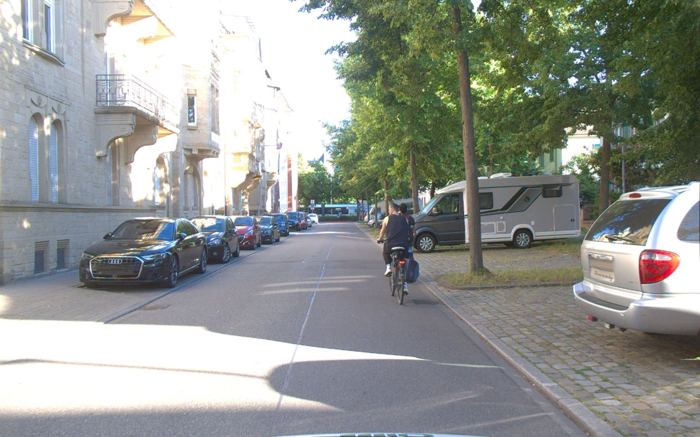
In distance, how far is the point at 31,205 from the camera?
1380 centimetres

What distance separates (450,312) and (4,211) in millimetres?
9839

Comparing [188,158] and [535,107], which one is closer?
[535,107]

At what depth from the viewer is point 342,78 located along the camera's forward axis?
13500 mm

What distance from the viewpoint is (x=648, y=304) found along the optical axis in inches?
222

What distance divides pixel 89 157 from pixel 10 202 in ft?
14.4

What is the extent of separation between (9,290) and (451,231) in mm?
14746

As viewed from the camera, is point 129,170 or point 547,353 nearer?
point 547,353

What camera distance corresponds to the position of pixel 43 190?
14687 mm

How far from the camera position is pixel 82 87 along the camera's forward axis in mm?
16928

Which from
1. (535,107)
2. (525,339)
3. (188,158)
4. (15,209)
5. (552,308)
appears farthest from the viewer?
(188,158)

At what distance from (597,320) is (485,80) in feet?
45.9

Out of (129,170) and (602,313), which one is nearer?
(602,313)

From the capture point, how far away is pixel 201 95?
27.7 m

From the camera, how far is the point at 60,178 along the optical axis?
15655mm

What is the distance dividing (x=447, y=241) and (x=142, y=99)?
1239cm

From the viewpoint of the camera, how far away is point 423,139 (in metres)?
23.4

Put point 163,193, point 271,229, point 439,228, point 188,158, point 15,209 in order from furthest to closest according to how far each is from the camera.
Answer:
point 271,229, point 188,158, point 163,193, point 439,228, point 15,209

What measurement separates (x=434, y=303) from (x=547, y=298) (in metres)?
1.98

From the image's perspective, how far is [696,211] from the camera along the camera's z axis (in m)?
5.71

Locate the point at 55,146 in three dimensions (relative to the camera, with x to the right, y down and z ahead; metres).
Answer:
(-7.96, -1.74, 15.62)

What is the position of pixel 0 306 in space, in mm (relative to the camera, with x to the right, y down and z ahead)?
(-6065, 1499, 10063)

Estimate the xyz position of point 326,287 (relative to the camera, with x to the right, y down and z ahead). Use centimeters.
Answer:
(-63, 147, 1248)
